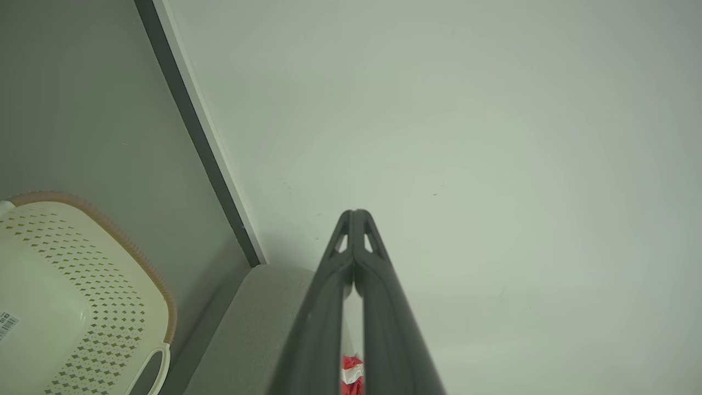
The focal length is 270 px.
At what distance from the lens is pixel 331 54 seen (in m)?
0.376

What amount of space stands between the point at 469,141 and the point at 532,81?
109 mm

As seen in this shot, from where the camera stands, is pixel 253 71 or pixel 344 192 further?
pixel 344 192

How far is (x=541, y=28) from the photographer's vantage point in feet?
1.018

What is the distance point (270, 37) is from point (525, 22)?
0.340 meters

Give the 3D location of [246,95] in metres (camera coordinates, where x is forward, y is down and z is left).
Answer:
(0.435, -0.190, 0.178)

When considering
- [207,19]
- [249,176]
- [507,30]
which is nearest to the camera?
[507,30]

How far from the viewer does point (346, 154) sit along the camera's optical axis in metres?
0.455

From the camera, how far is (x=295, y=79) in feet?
1.342

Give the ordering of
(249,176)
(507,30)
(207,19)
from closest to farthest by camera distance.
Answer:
1. (507,30)
2. (207,19)
3. (249,176)

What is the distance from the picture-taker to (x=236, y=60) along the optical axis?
0.411m

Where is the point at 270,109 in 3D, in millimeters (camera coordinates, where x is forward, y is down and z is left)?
(439, -167, 138)

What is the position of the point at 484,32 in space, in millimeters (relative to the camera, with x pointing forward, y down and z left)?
(328, -226, -167)

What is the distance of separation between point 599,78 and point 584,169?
143 millimetres

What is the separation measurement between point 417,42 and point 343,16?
4.15 inches

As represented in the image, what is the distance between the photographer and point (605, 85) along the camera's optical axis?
36.0 cm

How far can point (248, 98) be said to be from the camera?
0.437 m

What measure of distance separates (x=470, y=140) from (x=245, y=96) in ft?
1.222

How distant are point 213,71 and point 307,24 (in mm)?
180

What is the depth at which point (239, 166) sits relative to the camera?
19.59 inches

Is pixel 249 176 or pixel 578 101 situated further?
pixel 249 176

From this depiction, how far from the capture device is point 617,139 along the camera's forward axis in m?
0.398

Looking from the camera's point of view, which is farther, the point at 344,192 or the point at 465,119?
the point at 344,192
